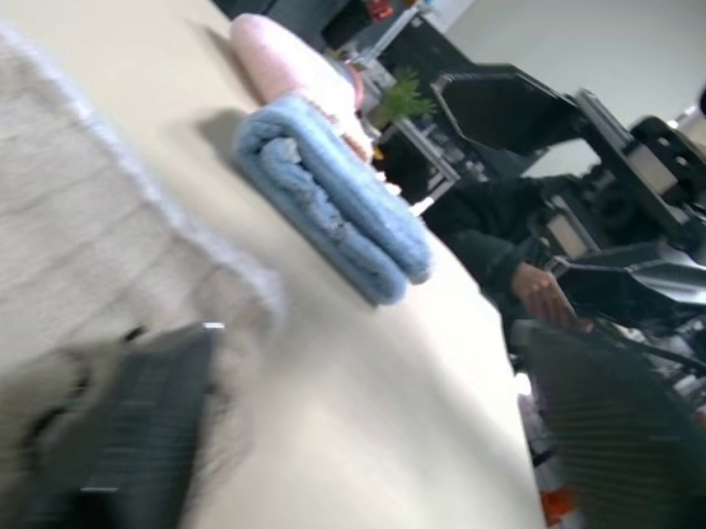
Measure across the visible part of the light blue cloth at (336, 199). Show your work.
Real size ≈ 15.5 cm
Endpoints: (252, 115), (420, 283)
Size in pixels = √((420 - 252)² + (283 - 115)²) = 238 px
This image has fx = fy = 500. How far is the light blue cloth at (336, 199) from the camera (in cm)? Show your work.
Depth = focal length × real size / size in pixels = 500 × 15.5 / 238 = 32.6 cm
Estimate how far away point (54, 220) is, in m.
0.148
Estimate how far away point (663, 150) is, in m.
0.178
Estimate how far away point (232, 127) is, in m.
0.360
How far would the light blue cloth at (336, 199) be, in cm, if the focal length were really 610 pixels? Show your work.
Depth = focal length × real size / size in pixels = 610 × 15.5 / 238 = 39.7 cm
